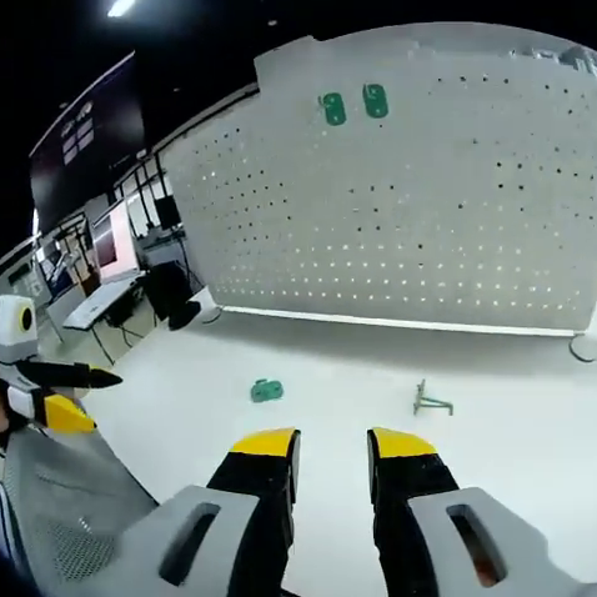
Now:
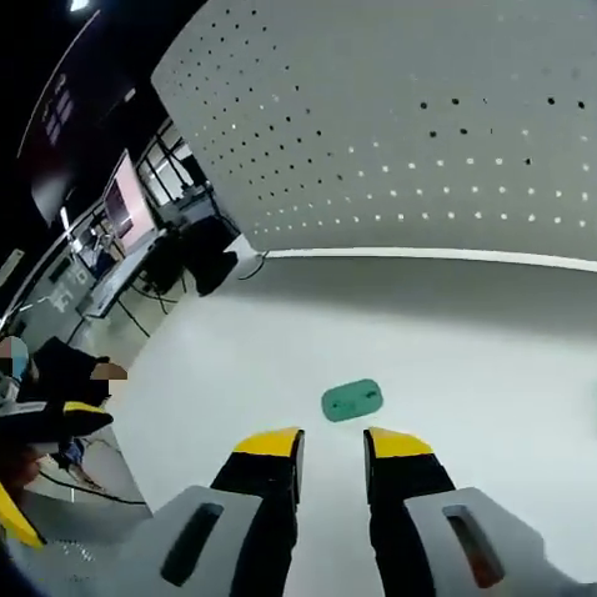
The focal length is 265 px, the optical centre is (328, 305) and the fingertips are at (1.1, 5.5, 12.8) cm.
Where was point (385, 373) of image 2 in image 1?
[288, 380]
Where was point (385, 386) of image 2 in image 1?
[286, 386]
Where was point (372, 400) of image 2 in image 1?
[277, 392]
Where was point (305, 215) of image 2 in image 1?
[257, 279]
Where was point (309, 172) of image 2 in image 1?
[267, 244]
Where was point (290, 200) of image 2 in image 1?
[248, 267]
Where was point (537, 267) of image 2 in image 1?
[423, 330]
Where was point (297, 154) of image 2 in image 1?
[261, 230]
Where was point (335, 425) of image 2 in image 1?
[256, 404]
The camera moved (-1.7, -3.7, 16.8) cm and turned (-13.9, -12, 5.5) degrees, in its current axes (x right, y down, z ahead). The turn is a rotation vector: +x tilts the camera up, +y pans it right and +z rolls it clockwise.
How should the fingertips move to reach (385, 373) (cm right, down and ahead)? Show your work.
Same point in image 1: (288, 380)
Lens distortion: small
Without the rotation = (288, 380) rotated by (13.9, 12, -5.5) degrees = (348, 314)
Shift in y = 314 - 373 = -59 px
Pixels from centre = 314 - 305 = 9 px
Depth = (focal length * move down - pixels from centre * move ahead) / shift = (265 * (-3.7) - 9 * 16.8) / (-59) = (-980.5 - 151.2) / (-59) = -1131.7 / (-59) = 19.2 cm
Right of the camera ~ 4.3 cm
Down from the camera ~ 5.1 cm
From the fingertips = (right, down, depth) - fingertips = (4.3, 5.1, 19.2) - (1.1, 5.5, 12.8) = (3.2, -0.4, 6.4) cm
Between the fingers? no
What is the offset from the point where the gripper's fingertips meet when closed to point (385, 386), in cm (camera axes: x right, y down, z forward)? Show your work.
Same point in image 1: (286, 386)
Lens distortion: small
Without the rotation = (286, 386) rotated by (13.9, 12, -5.5) degrees = (347, 320)
Shift in y = 320 - 386 = -66 px
Pixels from centre = 320 - 305 = 15 px
Depth = (focal length * move down - pixels from centre * move ahead) / shift = (265 * (-3.7) - 15 * 16.8) / (-66) = (-980.5 - 252) / (-66) = -1232.5 / (-66) = 18.7 cm
Right of the camera ~ 4.2 cm
Down from the camera ~ 6.0 cm
From the fingertips = (right, down, depth) - fingertips = (4.2, 6.0, 18.7) - (1.1, 5.5, 12.8) = (3.1, 0.5, 5.9) cm
Between the fingers? no
